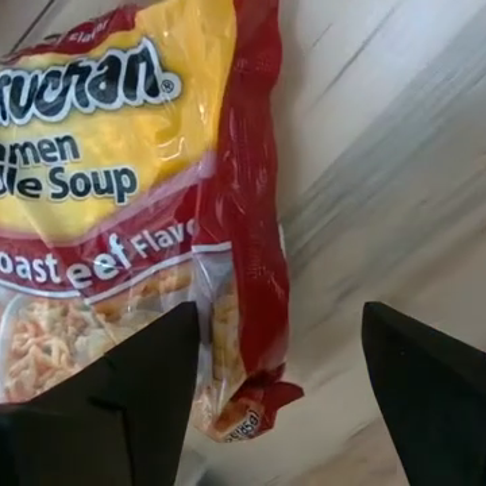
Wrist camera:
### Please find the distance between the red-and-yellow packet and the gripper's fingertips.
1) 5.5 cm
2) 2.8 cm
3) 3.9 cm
1

